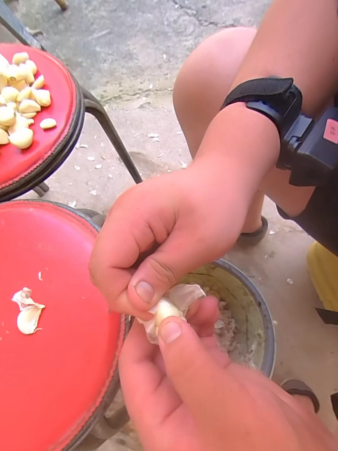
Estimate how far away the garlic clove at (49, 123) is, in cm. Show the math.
Edges: (39, 125), (56, 122)
Physical size ≈ 2.4 cm
Apparent size = √((56 - 39)² + (125 - 122)²) = 17 px
Focal length ≈ 250 px
Depth = focal length · physical size / apparent size = 250 · 2.4 / 17 = 35.3 cm
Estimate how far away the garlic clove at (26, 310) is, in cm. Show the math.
Edges: (24, 287), (34, 333)
Physical size ≈ 4.9 cm
Apparent size = √((34 - 24)² + (333 - 287)²) = 47 px
Depth = focal length · physical size / apparent size = 250 · 4.9 / 47 = 26.1 cm
